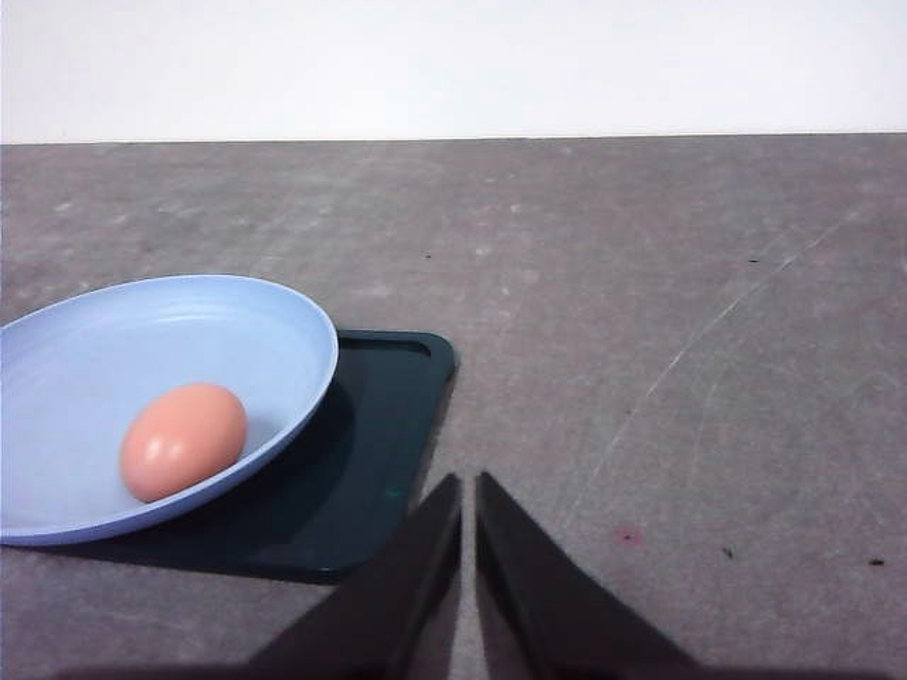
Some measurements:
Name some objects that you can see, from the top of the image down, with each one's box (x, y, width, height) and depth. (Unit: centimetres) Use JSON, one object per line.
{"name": "light blue plate", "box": [0, 275, 339, 270], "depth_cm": 35.1}
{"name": "black tray", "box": [45, 330, 410, 252], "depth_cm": 27.4}
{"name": "orange oval object", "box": [119, 382, 129, 120], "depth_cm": 25.8}

